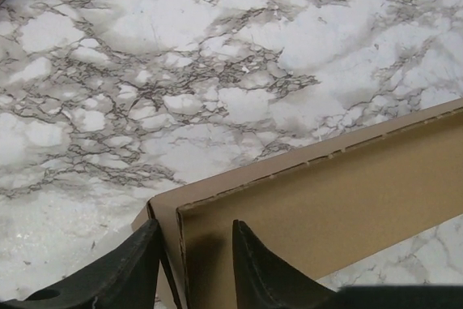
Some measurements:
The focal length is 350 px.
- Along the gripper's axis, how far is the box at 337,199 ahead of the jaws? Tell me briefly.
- 1.0 in or so.
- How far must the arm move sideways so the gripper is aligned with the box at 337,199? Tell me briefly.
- Estimate: 2.8 in to the right.
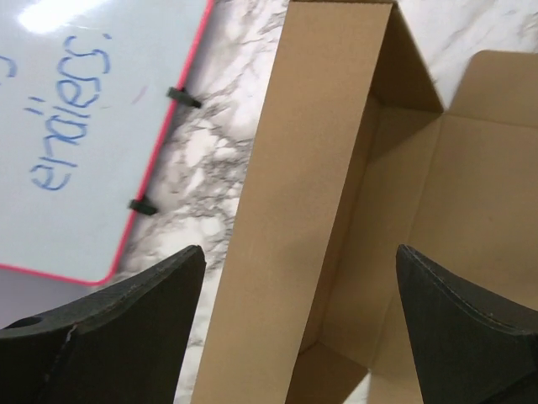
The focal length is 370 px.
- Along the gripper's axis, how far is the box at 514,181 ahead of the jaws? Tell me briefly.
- 5.1 in or so.
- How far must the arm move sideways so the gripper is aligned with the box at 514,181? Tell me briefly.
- Estimate: 6.9 in to the right.
